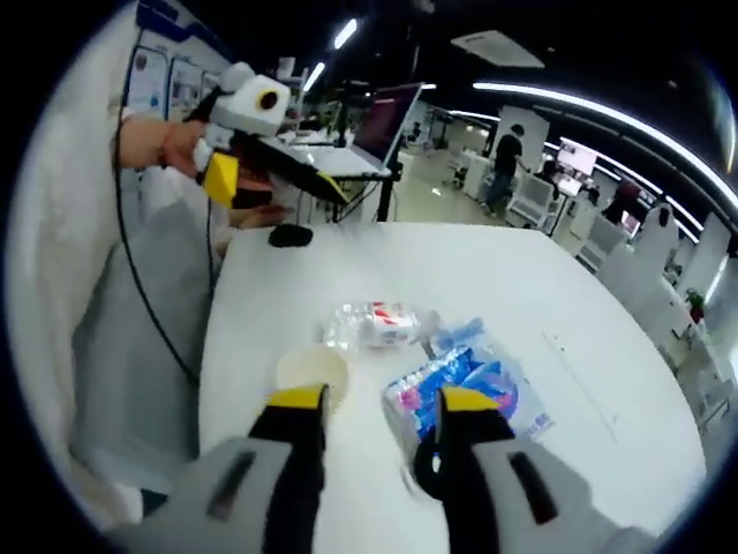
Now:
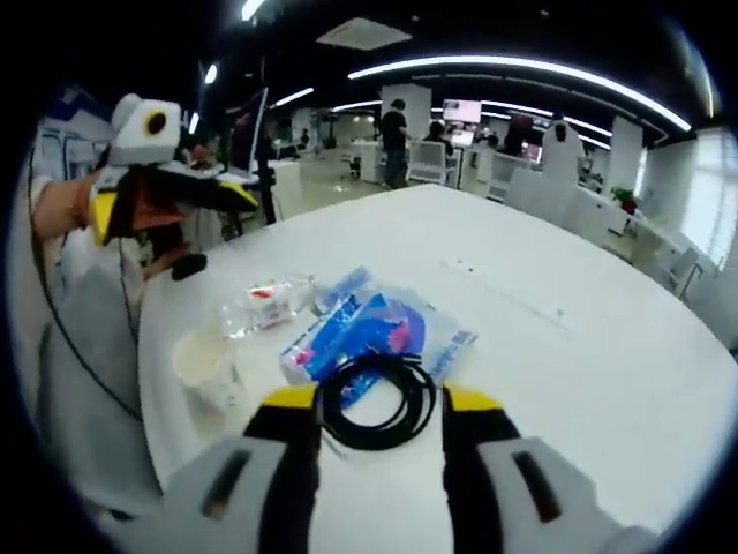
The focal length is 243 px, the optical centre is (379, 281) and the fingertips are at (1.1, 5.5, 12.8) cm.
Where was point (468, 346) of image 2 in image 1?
[545, 430]
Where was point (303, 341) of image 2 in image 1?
[412, 379]
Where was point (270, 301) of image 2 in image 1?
[392, 329]
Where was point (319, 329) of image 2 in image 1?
[430, 373]
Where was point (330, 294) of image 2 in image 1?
[446, 338]
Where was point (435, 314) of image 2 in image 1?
[527, 389]
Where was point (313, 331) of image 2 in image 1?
[423, 372]
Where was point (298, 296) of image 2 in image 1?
[418, 330]
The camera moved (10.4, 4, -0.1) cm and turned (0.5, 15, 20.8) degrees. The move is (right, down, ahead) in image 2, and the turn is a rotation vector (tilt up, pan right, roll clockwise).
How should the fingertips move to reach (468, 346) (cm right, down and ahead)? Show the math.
In image 1: (545, 430)
Lens distortion: too large to triangulate
Estimated depth: about 28.2 cm
Right of the camera: about 11.2 cm
Down from the camera: about 8.2 cm
Offset = (right, down, depth) - fingertips = (11.2, 8.2, 28.2) - (1.1, 5.5, 12.8) = (10.1, 2.7, 15.4) cm
Between the fingers? no
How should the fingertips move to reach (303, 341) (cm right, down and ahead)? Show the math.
In image 1: (412, 379)
Lens distortion: too large to triangulate
Estimated depth: about 28.9 cm
Right of the camera: about -9.5 cm
Down from the camera: about 7.5 cm
Offset = (right, down, depth) - fingertips = (-9.5, 7.5, 28.9) - (1.1, 5.5, 12.8) = (-10.6, 2.0, 16.1) cm
Between the fingers? no
